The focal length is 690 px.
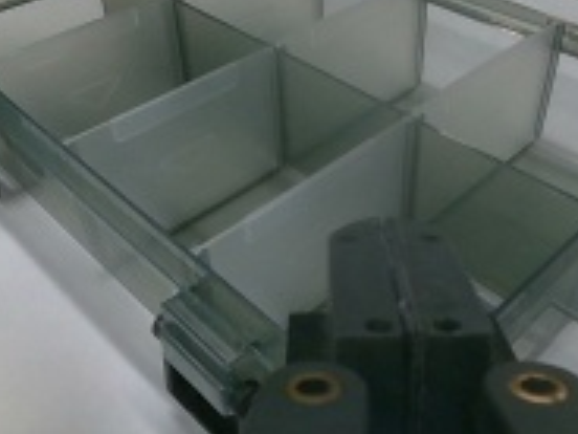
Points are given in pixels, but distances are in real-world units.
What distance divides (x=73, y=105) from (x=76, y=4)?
4.8 cm

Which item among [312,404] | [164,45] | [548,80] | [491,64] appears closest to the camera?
[312,404]

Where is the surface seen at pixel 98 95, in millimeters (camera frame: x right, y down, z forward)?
(-56, -36, 208)

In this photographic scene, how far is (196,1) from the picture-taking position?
0.720 feet

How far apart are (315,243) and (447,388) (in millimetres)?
69

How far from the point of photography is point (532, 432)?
6.0 centimetres

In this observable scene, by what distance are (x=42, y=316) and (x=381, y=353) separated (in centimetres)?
12.0

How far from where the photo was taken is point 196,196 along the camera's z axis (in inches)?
7.38

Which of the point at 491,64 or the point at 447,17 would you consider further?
the point at 447,17

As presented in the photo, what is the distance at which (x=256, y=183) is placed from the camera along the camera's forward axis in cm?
20.2

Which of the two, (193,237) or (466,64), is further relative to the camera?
(466,64)

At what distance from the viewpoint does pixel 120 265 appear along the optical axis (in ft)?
0.53

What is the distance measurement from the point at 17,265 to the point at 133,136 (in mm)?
53

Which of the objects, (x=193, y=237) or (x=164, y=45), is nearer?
(x=193, y=237)

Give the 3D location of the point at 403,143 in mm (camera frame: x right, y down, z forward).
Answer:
(26, -17, 155)

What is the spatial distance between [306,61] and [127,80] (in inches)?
2.24

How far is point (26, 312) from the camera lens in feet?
0.57

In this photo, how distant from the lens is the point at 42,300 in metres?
0.18

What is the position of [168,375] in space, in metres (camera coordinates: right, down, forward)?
(-0.024, 0.032, 0.140)

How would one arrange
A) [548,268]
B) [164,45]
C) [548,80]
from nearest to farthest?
[548,268]
[548,80]
[164,45]

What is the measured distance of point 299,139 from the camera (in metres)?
0.19

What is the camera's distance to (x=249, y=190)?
20.1 cm

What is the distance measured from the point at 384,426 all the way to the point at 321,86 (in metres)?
0.12
